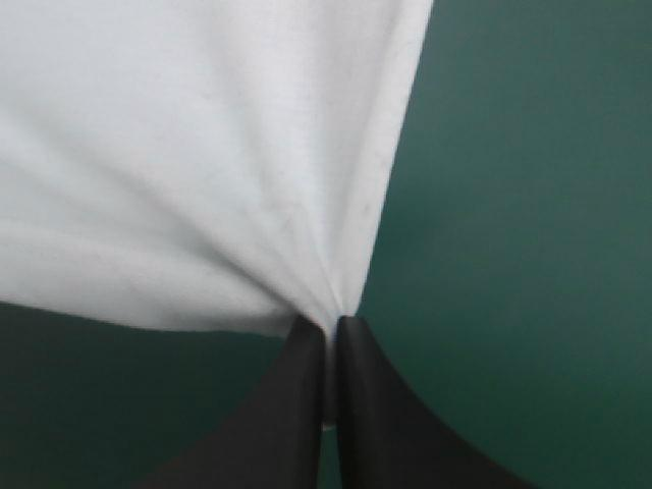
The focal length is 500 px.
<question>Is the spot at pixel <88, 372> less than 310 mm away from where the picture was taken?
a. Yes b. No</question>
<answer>a</answer>
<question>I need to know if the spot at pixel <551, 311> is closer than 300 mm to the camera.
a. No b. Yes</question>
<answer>b</answer>
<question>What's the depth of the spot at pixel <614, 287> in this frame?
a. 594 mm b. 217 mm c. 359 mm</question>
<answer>b</answer>
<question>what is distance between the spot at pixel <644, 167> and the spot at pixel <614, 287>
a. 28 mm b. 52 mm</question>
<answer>b</answer>
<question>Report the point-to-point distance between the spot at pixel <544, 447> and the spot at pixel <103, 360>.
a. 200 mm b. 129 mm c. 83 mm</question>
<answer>a</answer>
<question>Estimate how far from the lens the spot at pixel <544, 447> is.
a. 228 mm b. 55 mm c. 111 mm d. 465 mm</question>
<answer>a</answer>
